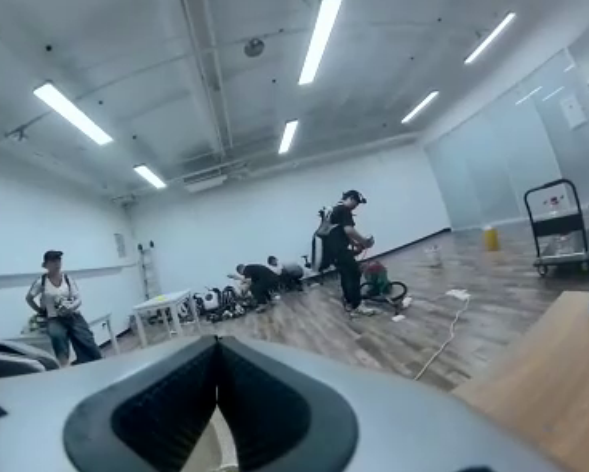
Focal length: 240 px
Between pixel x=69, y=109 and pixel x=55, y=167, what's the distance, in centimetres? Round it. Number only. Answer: 190
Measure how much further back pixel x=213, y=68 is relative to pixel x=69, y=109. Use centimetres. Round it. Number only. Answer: 122
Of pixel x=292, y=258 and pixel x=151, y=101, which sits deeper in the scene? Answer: pixel x=292, y=258
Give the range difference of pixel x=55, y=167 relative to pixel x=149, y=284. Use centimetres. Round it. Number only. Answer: -271
